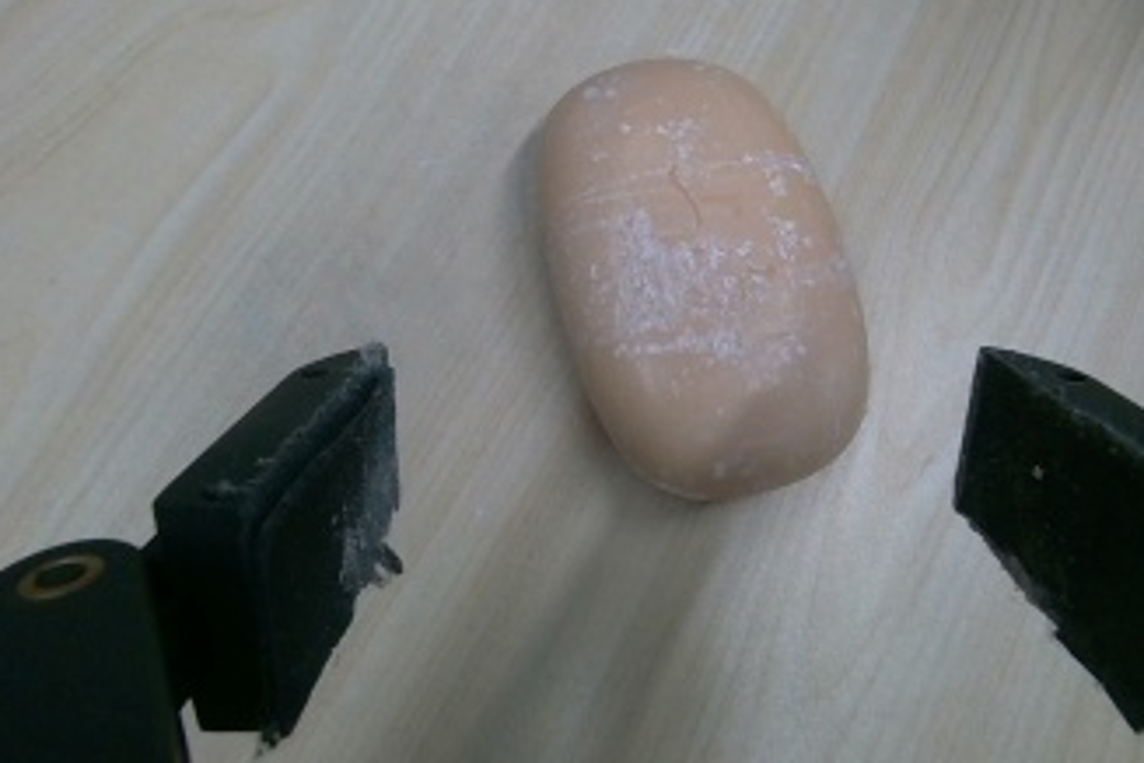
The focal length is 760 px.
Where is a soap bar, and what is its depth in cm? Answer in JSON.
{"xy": [701, 274], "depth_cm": 14.0}
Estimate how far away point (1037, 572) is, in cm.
8.2
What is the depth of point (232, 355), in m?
0.152
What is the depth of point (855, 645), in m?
0.148
